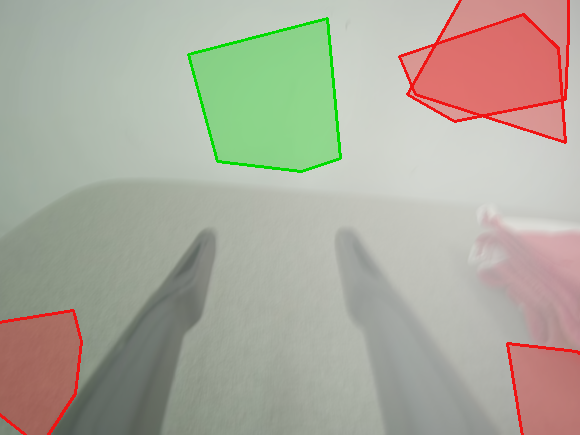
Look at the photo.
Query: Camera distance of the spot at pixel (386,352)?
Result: 2.8 in
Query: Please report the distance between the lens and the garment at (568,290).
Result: 8.4 in
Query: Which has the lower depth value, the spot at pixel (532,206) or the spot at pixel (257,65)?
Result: the spot at pixel (257,65)
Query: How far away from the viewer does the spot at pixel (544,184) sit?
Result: 26.1 in
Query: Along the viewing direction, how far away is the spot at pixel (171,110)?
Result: 22.3 in
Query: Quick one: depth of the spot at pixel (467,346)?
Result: 8.9 in
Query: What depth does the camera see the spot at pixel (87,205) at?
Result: 14.9 in
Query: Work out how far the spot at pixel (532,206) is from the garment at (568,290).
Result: 23.2 in
